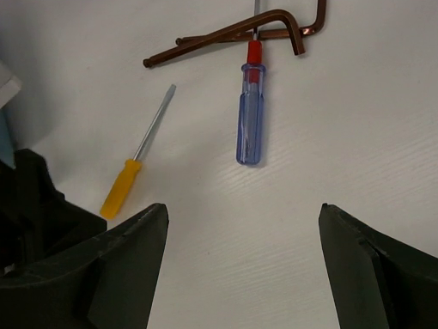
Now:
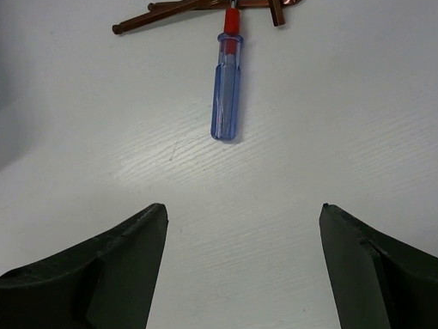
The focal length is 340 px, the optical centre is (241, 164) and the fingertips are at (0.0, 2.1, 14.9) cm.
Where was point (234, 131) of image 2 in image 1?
[259, 156]
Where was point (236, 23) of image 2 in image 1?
[258, 54]
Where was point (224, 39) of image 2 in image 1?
[247, 69]
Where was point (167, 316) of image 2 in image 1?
out of view
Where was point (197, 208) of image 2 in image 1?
[223, 231]
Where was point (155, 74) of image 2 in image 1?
[182, 103]
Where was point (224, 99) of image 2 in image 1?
[248, 125]
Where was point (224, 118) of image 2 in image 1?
[249, 144]
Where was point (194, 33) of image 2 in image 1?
[219, 64]
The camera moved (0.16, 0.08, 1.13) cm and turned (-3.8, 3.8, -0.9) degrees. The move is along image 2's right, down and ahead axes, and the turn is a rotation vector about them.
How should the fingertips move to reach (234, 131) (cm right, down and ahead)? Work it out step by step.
Same point in image 1: (259, 156)
Lens distortion: small
With the camera's turn undone = (259, 156) rotated by (3.8, -3.8, 0.9) degrees = (237, 133)
Disparity in x = 237 - 234 = 3 px, too small to triangulate
Depth: about 30.5 cm
Right of the camera = (x - centre x) * depth / focal length = (234 - 241) * 30.5 / 340 = -0.6 cm
Down from the camera = (y - centre y) * depth / focal length = (131 - 164) * 30.5 / 340 = -3.0 cm
From the fingertips = (right, down, depth) - fingertips = (-0.6, -3.0, 30.5) - (0.0, 2.1, 14.9) = (-0.6, -5.1, 15.6) cm
Would closing now pinch that exact spot? no
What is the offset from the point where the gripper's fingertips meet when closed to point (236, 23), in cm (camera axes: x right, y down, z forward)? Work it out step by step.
Same point in image 1: (258, 54)
Lens distortion: small
With the camera's turn undone = (258, 54) rotated by (3.8, -3.8, 0.9) degrees = (238, 29)
Disparity in y = 29 - 23 = 6 px, too small to triangulate
Depth: about 30.2 cm
Right of the camera = (x - centre x) * depth / focal length = (236 - 241) * 30.2 / 340 = -0.4 cm
Down from the camera = (y - centre y) * depth / focal length = (23 - 164) * 30.2 / 340 = -12.5 cm
From the fingertips = (right, down, depth) - fingertips = (-0.4, -12.5, 30.2) - (0.0, 2.1, 14.9) = (-0.4, -14.6, 15.3) cm
Would closing now pinch that exact spot? no
